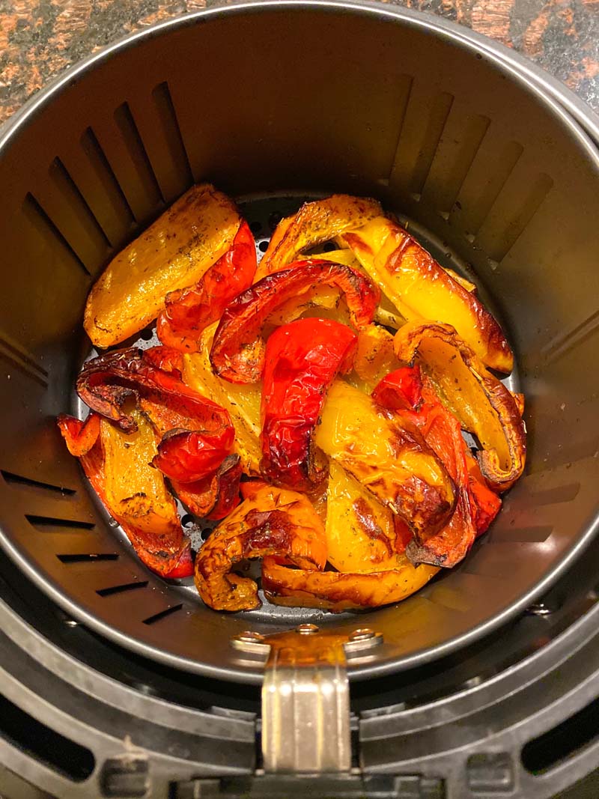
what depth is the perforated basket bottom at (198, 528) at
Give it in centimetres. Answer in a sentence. Seen from the camera, the perforated basket bottom at (198, 528) lies at a depth of 33.3 cm.
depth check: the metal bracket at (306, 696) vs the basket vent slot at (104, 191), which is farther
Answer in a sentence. Looking at the metal bracket at (306, 696) and the basket vent slot at (104, 191), the one further back is the basket vent slot.
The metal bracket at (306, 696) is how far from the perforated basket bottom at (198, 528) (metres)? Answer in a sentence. The distance from the perforated basket bottom at (198, 528) to the metal bracket at (306, 696) is 0.109 m.
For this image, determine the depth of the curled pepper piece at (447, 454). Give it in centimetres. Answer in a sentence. From the lens, the curled pepper piece at (447, 454) is about 30.4 cm away.
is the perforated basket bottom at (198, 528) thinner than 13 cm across no
